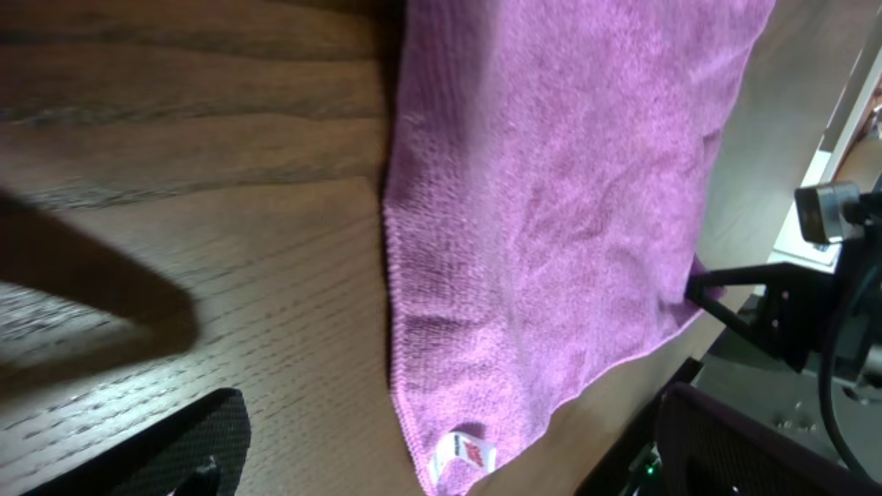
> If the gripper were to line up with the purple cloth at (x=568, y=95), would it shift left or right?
right
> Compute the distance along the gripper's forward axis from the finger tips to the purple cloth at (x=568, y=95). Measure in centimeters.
about 9.9 cm
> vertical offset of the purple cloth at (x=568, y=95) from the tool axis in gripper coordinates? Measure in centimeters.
up: 5.1 cm
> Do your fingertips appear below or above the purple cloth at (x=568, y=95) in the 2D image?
below
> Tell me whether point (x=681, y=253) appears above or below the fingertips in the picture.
above
